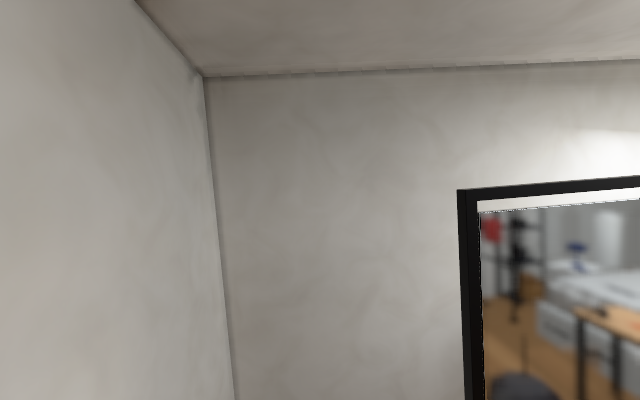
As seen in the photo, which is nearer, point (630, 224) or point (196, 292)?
point (630, 224)

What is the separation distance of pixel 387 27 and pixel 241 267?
1675mm

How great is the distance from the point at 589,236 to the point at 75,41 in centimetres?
143.4

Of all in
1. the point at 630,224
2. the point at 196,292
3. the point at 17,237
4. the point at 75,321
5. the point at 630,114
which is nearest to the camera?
the point at 17,237

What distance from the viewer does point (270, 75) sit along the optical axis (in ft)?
6.24

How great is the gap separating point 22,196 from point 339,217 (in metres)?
1.61

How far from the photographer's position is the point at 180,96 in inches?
57.42

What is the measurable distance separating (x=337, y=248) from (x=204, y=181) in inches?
38.77

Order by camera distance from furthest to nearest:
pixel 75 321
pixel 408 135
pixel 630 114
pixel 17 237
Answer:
1. pixel 630 114
2. pixel 408 135
3. pixel 75 321
4. pixel 17 237

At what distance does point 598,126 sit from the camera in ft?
7.01

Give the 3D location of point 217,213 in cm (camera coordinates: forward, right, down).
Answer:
(192.8, -69.2, 9.1)

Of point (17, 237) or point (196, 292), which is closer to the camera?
point (17, 237)

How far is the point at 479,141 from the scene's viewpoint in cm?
206.0

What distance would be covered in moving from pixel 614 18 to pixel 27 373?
8.624 feet

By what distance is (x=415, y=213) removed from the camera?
2.05 meters

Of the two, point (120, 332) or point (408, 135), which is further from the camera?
point (408, 135)

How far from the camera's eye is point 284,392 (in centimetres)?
205.2

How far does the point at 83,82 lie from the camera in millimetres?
769

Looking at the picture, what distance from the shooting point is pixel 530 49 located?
5.927 ft

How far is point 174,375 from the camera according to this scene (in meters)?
1.15

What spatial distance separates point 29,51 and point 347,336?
2.12 m

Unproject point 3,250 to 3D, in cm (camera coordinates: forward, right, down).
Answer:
(52.7, -58.4, 9.3)

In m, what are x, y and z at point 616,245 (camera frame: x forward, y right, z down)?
(0.746, 0.775, 0.119)
